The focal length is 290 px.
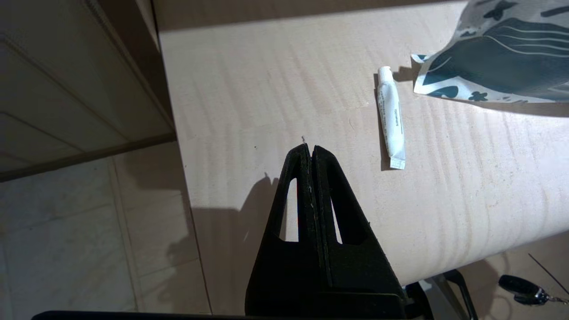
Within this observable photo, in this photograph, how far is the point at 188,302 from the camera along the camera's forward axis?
0.893 meters

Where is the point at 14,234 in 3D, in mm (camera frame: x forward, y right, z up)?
(855, -807, -207)

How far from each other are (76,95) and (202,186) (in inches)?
22.32

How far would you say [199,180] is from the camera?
0.587 feet

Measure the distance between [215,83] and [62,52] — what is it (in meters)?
0.422

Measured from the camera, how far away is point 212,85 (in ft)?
0.633

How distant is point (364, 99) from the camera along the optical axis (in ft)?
0.684

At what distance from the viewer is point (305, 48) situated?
209mm

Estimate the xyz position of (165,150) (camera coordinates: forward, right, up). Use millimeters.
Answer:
(949, -395, 46)

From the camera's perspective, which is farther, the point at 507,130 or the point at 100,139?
the point at 100,139

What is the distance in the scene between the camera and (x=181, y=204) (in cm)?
93.7

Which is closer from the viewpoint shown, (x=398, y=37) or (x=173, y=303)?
(x=398, y=37)

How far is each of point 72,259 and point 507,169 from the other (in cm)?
107.9

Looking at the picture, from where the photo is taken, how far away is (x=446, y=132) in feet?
0.703

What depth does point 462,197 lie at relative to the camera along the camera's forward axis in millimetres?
206

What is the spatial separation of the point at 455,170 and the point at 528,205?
0.064 m

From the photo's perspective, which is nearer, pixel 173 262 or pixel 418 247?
pixel 418 247

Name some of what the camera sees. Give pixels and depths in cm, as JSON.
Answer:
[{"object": "small white tube", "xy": [390, 120], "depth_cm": 20.1}]
